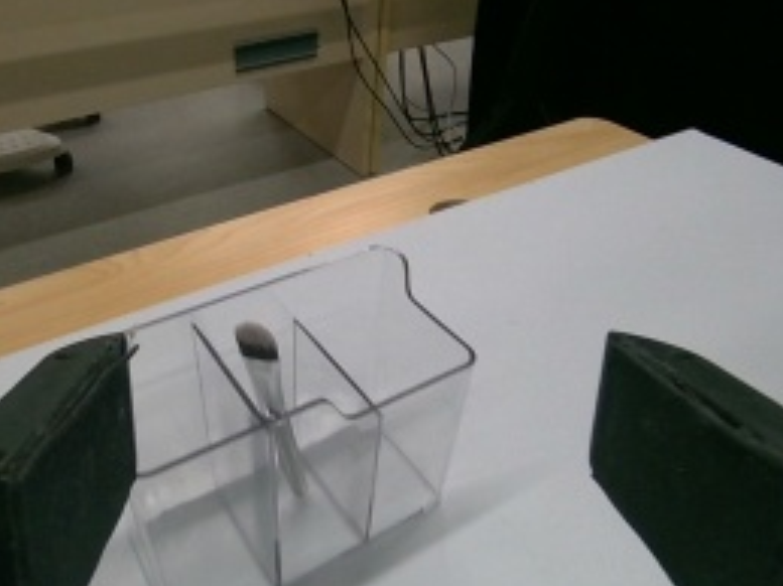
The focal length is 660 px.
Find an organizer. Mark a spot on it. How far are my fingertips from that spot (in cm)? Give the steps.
Where the fingertips would meet: pixel (353, 377), depth ≈ 11.4 cm
Organizer: pixel (321, 439), depth ≈ 20.9 cm
Ahead = object depth − fingertip depth = 20.9 − 11.4 = 9.5 cm
Right of the fingertips ≈ -0.2 cm
Down from the fingertips ≈ 2.6 cm
Distance = √(ahead² + right² + down²) = √(9.5² + (-0.2)² + 2.6²) = 9.9 cm
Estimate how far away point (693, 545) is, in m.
0.078
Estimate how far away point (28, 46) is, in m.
1.215
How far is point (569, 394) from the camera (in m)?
0.336
